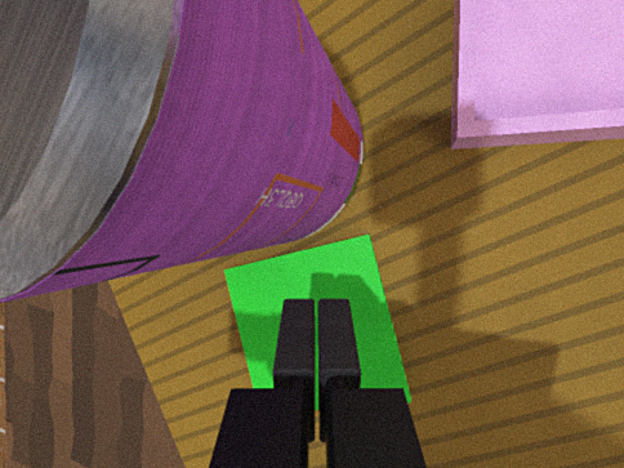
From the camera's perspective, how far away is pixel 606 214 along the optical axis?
0.105m

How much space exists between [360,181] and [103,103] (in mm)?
109

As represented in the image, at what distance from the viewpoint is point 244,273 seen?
0.468 feet

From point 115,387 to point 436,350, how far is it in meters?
0.170

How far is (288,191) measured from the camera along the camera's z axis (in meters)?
0.067

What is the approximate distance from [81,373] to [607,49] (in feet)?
0.904

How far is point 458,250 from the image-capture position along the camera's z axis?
0.391ft

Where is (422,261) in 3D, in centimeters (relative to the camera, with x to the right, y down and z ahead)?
(4.2, 1.1, 12.3)

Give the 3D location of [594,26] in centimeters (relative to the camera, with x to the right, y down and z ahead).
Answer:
(8.9, -6.5, 10.1)

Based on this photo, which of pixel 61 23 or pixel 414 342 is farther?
pixel 414 342

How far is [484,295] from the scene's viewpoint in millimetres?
117

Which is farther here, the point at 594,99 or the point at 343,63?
the point at 343,63

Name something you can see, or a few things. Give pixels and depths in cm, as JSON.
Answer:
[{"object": "can", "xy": [154, 133], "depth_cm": 3.0}, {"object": "tile", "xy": [317, 280], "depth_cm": 13.2}]

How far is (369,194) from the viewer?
0.128 m

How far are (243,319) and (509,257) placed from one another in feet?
0.362

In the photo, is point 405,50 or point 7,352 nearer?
point 405,50

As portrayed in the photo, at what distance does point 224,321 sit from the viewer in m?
0.151

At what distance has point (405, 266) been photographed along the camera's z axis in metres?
0.125
